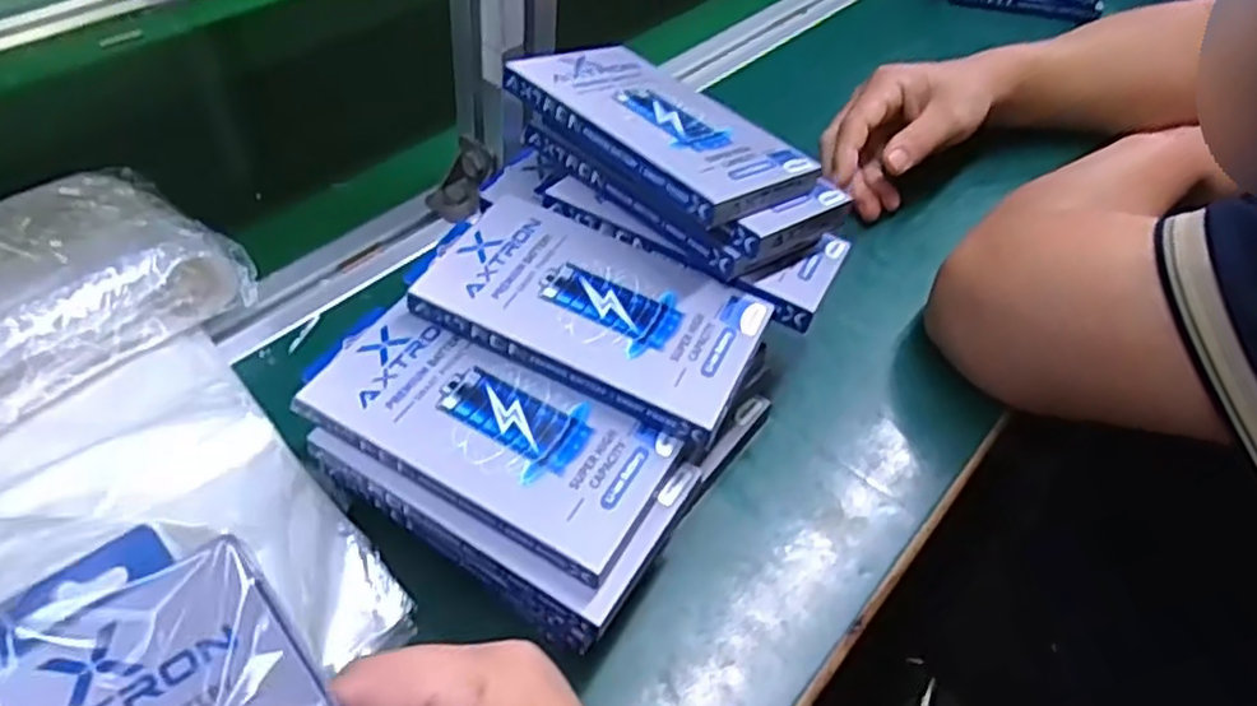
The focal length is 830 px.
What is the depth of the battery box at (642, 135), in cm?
37.8
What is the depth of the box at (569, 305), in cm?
34.9
